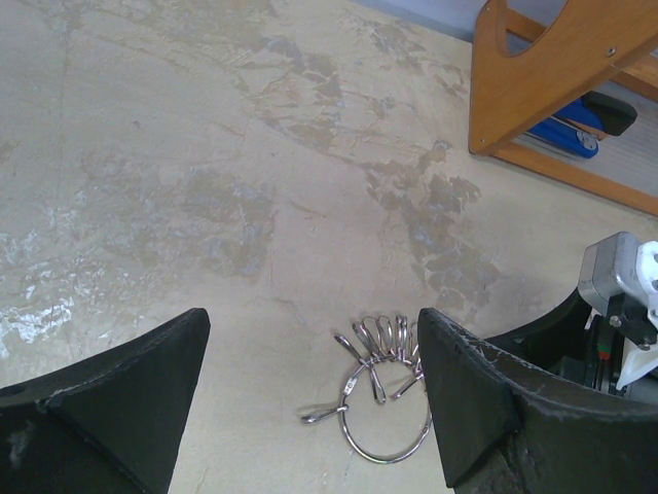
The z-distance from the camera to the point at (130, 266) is 28.3 centimeters.
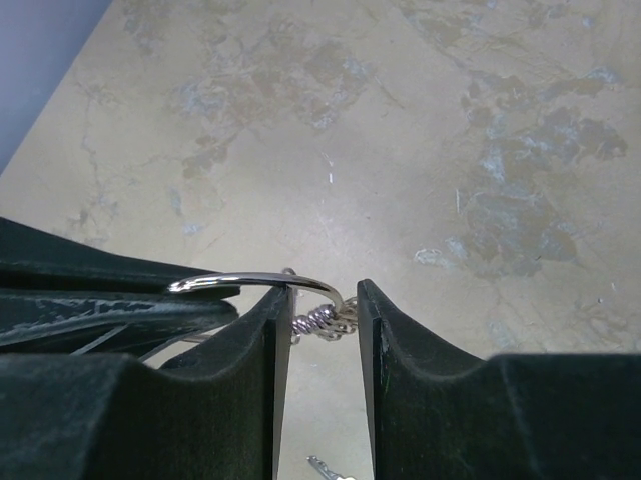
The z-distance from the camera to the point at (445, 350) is 8.1 centimeters.
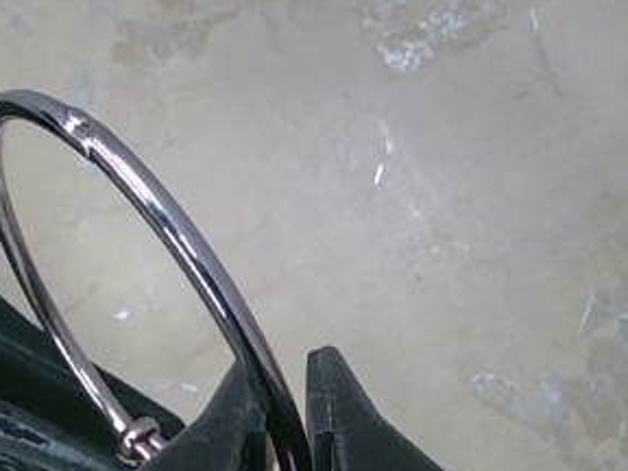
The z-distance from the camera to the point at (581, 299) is 36.9 centimeters.
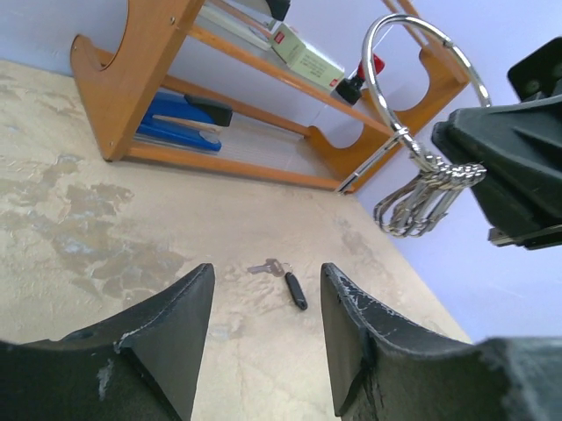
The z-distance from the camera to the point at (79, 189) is 29.9 centimeters.
